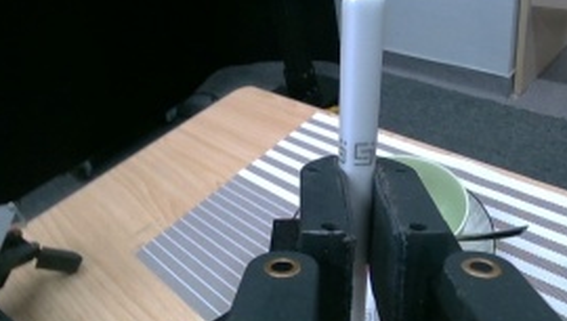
Question: Distance from camera to point (200, 78) minus distance to the stick near (358, 72): what is it? Use centimetres. Answer in JSON.
Answer: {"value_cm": 174.2}

